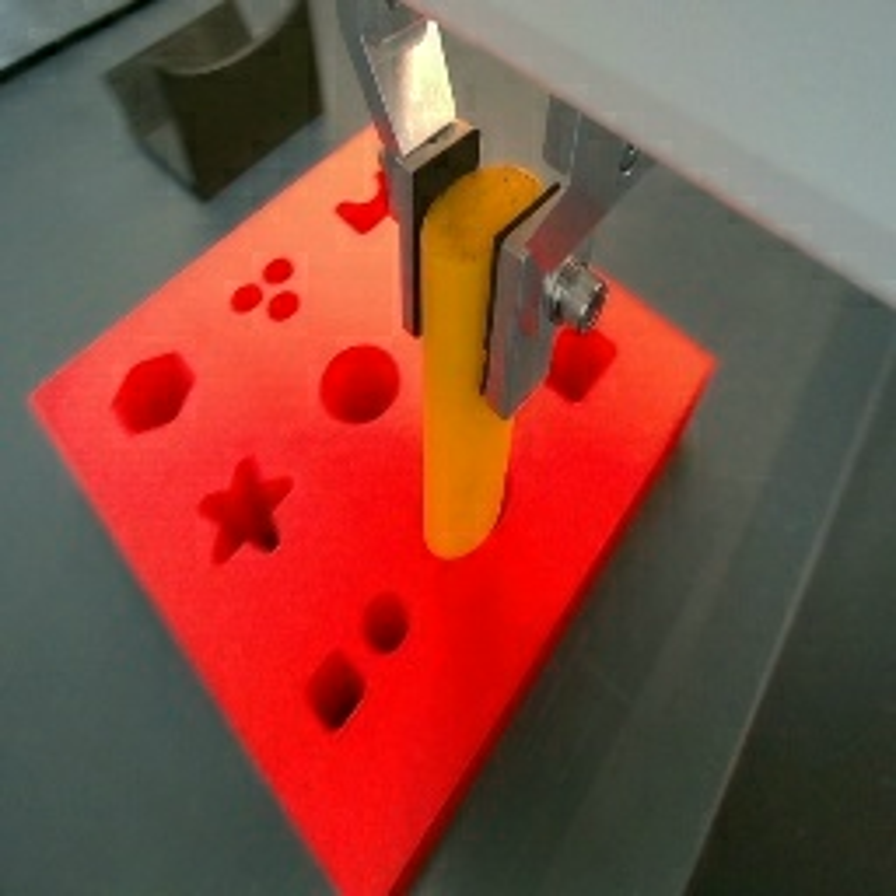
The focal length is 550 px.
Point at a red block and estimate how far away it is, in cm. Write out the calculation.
Location: (246, 435)
Edges: (88, 349), (557, 636)
Apparent span = √((557 − 88)² + (636 − 349)²) = 550 px
True span ≈ 24.0 cm
Distance from the camera = focal length × true span ÷ apparent span = 550 × 24.0 ÷ 550 = 24.0 cm
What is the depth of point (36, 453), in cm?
30.1
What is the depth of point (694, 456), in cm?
29.5
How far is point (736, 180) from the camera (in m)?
0.064
